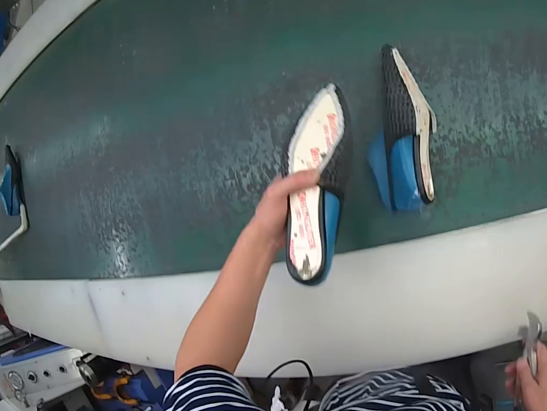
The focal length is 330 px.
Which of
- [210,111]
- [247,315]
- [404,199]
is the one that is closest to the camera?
[247,315]

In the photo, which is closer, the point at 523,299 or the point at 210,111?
the point at 523,299

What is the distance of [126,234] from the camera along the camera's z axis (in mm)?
813

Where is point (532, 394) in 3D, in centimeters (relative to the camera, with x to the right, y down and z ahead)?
(35.1, 30.3, 31.6)

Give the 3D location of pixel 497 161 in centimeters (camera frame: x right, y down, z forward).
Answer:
(38.9, -7.5, 47.7)

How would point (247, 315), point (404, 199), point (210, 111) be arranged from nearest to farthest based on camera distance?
1. point (247, 315)
2. point (404, 199)
3. point (210, 111)

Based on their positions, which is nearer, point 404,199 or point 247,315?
point 247,315

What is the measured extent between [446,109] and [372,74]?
0.152m

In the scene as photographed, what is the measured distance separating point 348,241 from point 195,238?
1.087 ft

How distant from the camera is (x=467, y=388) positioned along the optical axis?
1.520 ft

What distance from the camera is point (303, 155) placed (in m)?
0.416

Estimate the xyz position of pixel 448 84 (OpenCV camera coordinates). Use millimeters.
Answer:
(302, -217, 496)

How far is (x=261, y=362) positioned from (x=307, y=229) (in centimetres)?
38.6

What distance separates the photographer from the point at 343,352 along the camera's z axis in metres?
0.569

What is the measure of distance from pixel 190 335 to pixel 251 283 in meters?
0.110

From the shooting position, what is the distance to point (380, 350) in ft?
1.773

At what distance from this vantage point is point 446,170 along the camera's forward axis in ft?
1.687

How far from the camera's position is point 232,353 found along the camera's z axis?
0.402m

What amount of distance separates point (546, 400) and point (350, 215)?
19.19 inches

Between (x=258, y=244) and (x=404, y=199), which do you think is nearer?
(x=258, y=244)

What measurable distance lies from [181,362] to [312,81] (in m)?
0.517

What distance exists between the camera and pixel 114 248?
84.1 cm

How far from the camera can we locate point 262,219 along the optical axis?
42.5cm
